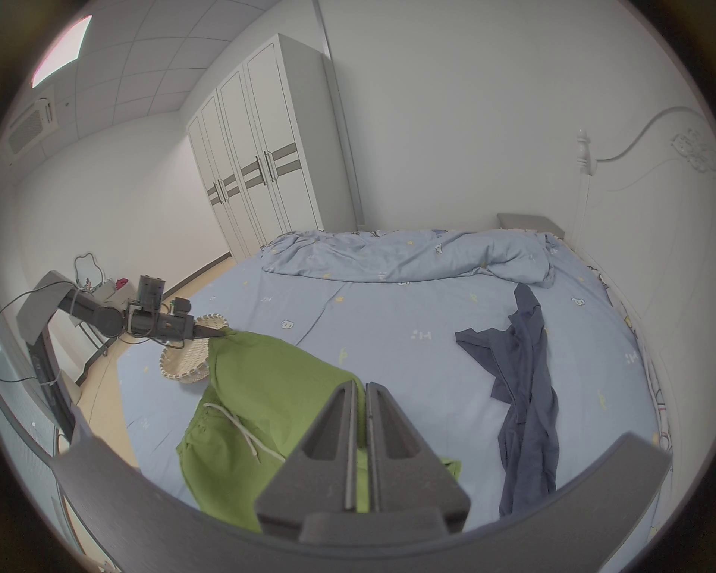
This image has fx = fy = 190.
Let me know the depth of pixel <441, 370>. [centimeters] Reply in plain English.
The depth is 37.4 centimetres.

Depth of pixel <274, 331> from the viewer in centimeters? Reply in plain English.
I'd say 57.6 centimetres.

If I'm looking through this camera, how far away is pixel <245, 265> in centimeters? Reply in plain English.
Estimated at 119.1 centimetres.

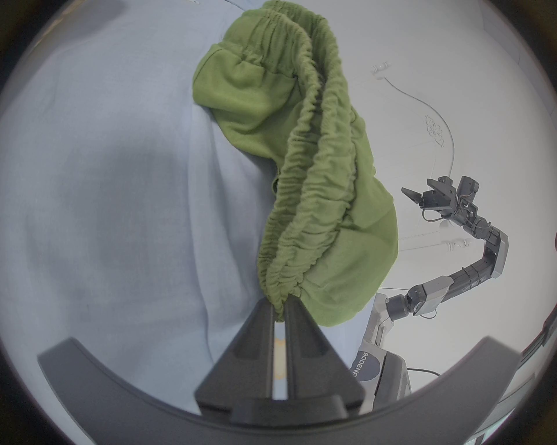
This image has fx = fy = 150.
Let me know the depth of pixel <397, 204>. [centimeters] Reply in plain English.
The depth is 76.2 centimetres.

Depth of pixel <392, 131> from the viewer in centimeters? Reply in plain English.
I'd say 73.9 centimetres.

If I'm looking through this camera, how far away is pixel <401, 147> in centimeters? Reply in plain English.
Estimated at 71.6 centimetres.

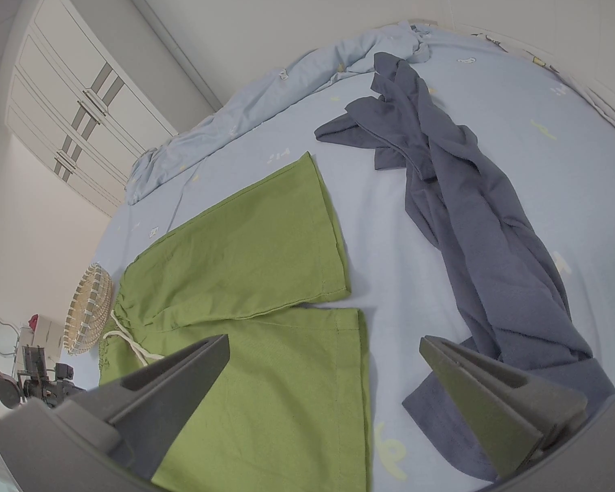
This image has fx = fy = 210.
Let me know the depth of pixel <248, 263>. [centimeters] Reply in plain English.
The depth is 26.9 centimetres.

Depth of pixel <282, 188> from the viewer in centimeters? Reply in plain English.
I'd say 31.6 centimetres.

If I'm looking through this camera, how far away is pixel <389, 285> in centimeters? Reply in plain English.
Estimated at 18.5 centimetres.

